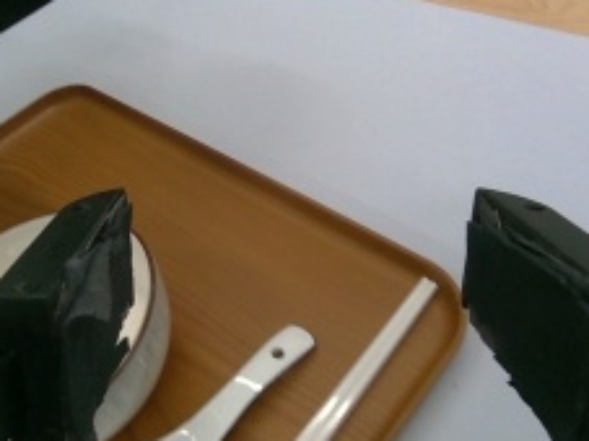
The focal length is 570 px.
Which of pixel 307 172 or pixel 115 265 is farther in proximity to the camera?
pixel 307 172

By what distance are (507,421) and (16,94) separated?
45.7 cm

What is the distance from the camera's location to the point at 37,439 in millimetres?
72

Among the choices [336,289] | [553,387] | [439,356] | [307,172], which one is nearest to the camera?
[553,387]

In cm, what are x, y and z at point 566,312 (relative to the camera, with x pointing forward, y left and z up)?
(7.6, -3.5, -1.2)

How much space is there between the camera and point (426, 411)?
251 mm

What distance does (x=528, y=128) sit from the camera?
349mm

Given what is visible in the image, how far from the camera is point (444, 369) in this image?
0.261 meters

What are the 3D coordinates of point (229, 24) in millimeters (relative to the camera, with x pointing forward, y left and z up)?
(493, 58, 175)

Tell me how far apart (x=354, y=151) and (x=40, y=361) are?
1.011 feet

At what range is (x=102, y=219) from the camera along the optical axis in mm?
87

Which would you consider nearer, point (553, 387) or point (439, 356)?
point (553, 387)

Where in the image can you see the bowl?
[141, 307]

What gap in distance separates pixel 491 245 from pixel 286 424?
186 mm

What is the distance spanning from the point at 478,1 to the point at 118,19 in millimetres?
335

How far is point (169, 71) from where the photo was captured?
0.461 m

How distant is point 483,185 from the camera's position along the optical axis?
1.074 ft

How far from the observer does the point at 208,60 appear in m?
0.460
